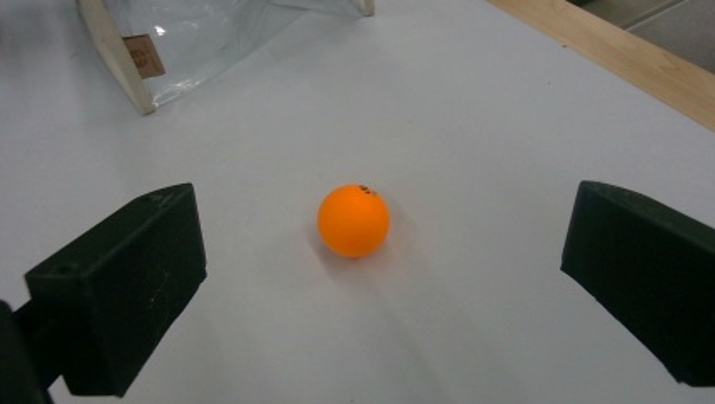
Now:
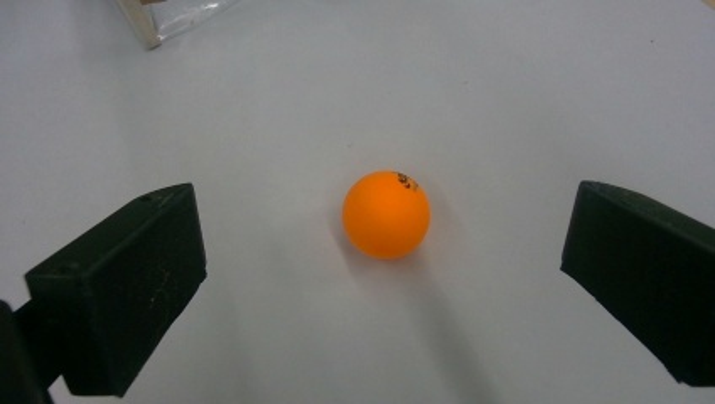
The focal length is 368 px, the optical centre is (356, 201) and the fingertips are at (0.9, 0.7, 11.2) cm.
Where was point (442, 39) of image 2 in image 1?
[390, 91]
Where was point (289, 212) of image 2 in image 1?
[272, 231]
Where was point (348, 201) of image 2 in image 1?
[321, 211]
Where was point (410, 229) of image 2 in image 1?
[374, 227]
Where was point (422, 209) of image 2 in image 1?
[382, 210]
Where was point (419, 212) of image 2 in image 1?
[380, 213]
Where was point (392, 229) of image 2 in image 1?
[358, 226]
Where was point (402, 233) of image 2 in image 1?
[367, 230]
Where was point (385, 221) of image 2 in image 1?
[352, 220]
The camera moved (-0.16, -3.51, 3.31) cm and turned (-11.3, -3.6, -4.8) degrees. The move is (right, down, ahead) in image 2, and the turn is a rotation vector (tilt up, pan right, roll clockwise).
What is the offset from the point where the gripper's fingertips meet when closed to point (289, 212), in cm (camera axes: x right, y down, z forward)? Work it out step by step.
In image 1: (272, 231)
Lens distortion: small
Corrected for the turn = (272, 231) rotated by (11.3, 3.6, 4.8) degrees = (297, 152)
Shift in y = 152 - 212 = -60 px
Pixels from centre = 152 - 201 = -49 px
Depth = (focal length * move down - pixels from centre * move ahead) / shift = (368 * (-3.51) - (-49) * 3.31) / (-60) = (-1291.68 - (-162.19)) / (-60) = -1129.49 / (-60) = 18.8 cm
Right of the camera = (x - centre x) * depth / focal length = (289 - 356) * 18.8 / 368 = -3.4 cm
Down from the camera = (y - centre y) * depth / focal length = (212 - 201) * 18.8 / 368 = 0.6 cm
Offset = (right, down, depth) - fingertips = (-3.4, 0.6, 18.8) - (0.9, 0.7, 11.2) = (-4.3, -0.1, 7.6) cm
Between the fingers? no
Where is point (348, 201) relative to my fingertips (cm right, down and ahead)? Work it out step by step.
In image 1: (321, 211)
Lens distortion: small
Corrected for the turn = (321, 211) rotated by (11.3, 3.6, 4.8) degrees = (346, 136)
Shift in y = 136 - 201 = -65 px
Pixels from centre = 136 - 201 = -65 px
Depth = (focal length * move down - pixels from centre * move ahead) / shift = (368 * (-3.51) - (-65) * 3.31) / (-65) = (-1291.68 - (-215.15)) / (-65) = -1076.53 / (-65) = 16.6 cm
Right of the camera = (x - centre x) * depth / focal length = (348 - 356) * 16.6 / 368 = -0.4 cm
Down from the camera = (y - centre y) * depth / focal length = (201 - 201) * 16.6 / 368 = 0.0 cm
Offset = (right, down, depth) - fingertips = (-0.4, 0.0, 16.6) - (0.9, 0.7, 11.2) = (-1.3, -0.7, 5.4) cm
Between the fingers? no
